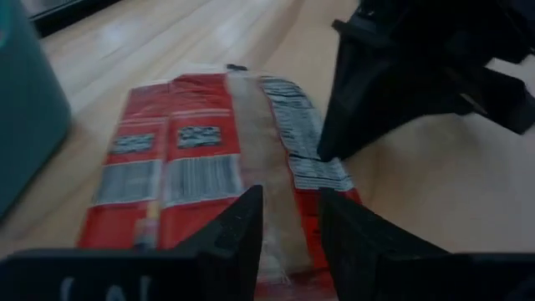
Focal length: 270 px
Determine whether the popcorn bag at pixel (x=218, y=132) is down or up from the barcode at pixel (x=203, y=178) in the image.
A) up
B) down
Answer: A
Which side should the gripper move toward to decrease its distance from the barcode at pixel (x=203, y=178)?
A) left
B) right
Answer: A
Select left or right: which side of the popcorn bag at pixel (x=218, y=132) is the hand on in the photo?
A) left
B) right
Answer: B
